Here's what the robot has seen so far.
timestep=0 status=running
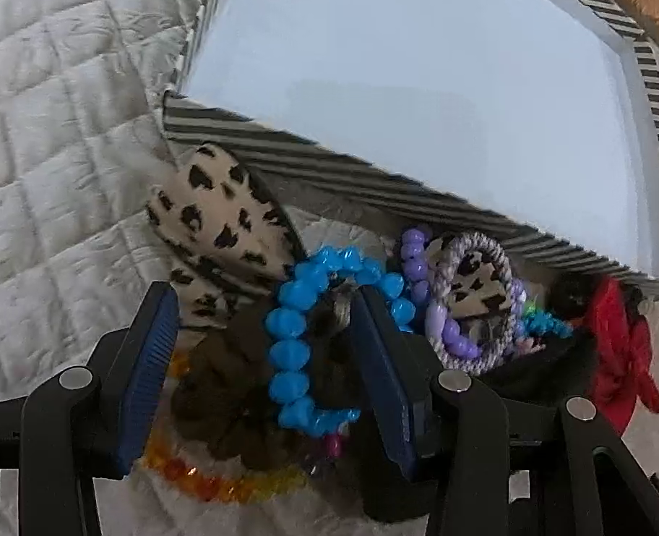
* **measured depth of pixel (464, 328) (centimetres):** 17.4
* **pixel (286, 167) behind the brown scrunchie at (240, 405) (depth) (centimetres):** 3.4
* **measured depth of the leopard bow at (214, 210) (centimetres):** 12.9
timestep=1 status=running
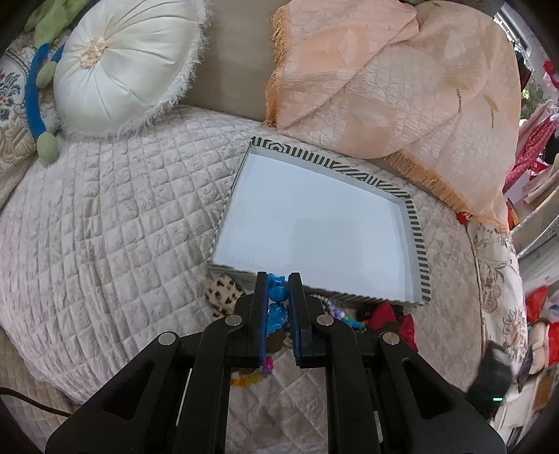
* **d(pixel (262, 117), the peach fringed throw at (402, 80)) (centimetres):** 32.1
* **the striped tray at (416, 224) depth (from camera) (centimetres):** 34.2
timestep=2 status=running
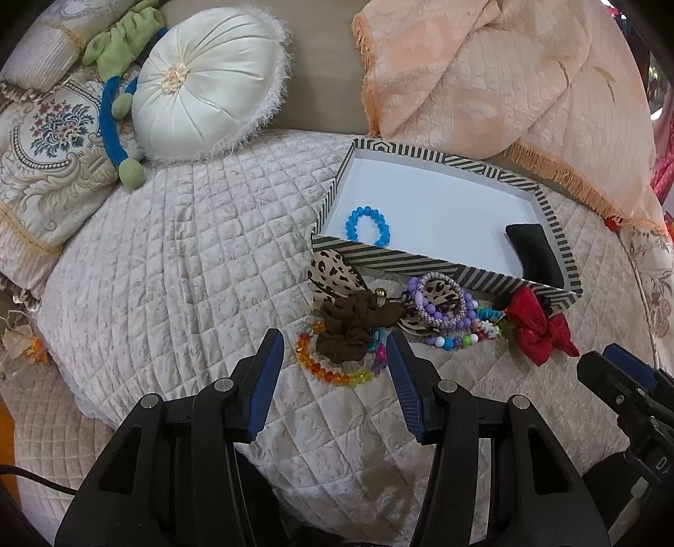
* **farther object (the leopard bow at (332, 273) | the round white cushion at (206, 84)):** round white cushion
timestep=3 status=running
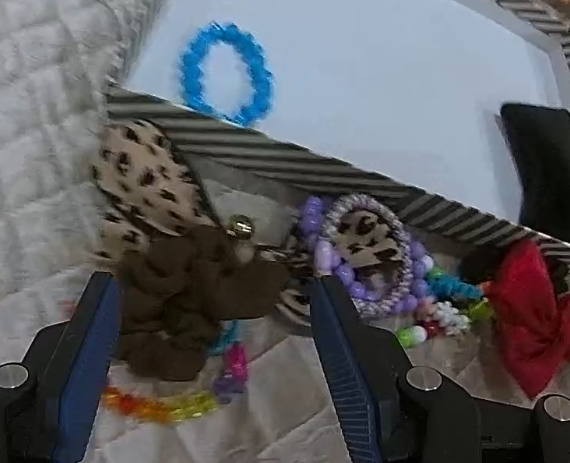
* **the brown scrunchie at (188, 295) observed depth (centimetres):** 17.0
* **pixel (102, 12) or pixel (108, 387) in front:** pixel (108, 387)
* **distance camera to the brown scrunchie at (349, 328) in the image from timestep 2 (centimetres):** 19.8
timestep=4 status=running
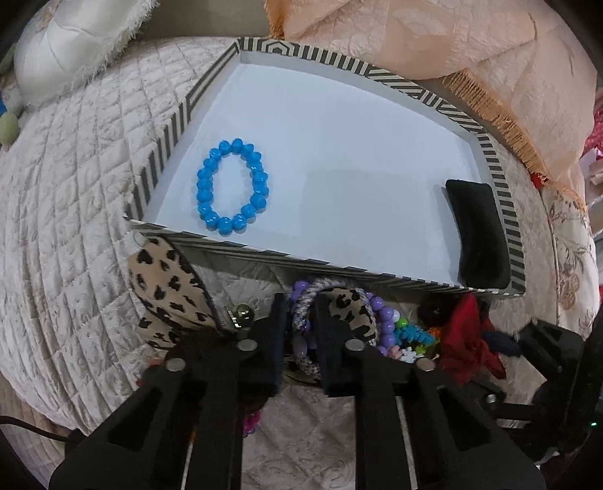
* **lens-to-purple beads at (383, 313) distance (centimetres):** 13.2
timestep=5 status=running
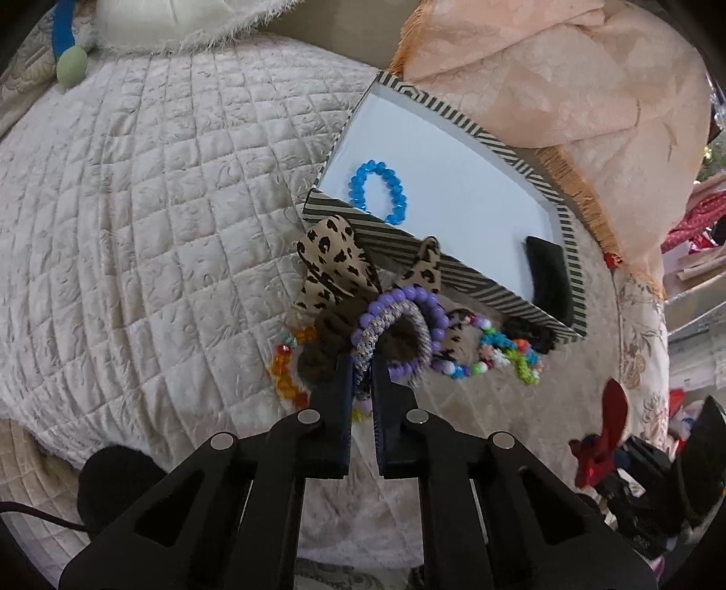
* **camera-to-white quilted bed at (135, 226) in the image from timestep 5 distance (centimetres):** 14.3
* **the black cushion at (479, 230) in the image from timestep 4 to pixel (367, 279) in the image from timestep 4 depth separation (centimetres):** 3.1
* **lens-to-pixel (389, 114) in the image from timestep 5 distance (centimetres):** 27.0
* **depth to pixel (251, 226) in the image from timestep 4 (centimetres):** 14.6
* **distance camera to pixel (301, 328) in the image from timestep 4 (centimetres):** 11.1
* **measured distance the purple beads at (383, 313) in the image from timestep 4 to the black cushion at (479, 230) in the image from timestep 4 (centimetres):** 12.6
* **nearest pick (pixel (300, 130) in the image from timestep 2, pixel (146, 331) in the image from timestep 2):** pixel (146, 331) in the image from timestep 2
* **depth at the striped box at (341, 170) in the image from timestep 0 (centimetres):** 15.2
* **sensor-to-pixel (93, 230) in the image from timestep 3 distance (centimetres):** 19.7
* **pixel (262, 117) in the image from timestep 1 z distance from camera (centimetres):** 44.5
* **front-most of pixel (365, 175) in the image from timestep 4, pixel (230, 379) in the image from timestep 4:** pixel (230, 379) in the image from timestep 4
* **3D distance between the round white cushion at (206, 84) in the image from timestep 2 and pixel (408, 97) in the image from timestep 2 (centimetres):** 36.6
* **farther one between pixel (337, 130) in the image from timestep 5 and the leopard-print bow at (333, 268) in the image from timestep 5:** pixel (337, 130) in the image from timestep 5
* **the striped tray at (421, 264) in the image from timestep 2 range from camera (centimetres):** 23.7
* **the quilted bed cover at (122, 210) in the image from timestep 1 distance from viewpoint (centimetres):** 25.0
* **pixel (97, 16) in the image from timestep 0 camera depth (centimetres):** 15.5
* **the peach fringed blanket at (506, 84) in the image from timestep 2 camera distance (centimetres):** 28.8
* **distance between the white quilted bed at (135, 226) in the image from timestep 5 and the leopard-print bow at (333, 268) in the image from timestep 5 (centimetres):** 14.4
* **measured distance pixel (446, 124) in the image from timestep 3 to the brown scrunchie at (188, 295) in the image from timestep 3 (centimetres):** 20.4
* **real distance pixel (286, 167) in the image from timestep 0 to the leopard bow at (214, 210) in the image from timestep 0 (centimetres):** 4.1
